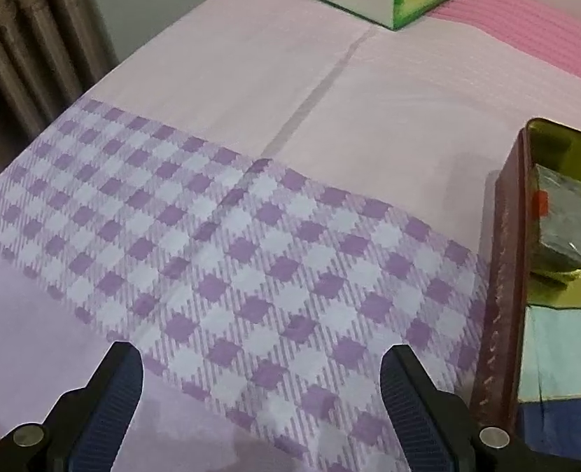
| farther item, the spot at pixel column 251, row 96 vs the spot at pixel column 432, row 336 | The spot at pixel column 251, row 96. |
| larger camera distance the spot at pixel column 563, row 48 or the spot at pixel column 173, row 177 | The spot at pixel column 563, row 48. |
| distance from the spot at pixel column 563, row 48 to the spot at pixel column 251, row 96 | 31.9 centimetres. |
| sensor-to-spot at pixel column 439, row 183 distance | 24.4 centimetres. |
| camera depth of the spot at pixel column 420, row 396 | 9.0 centimetres. |
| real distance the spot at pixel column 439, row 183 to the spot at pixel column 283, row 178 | 9.3 centimetres. |
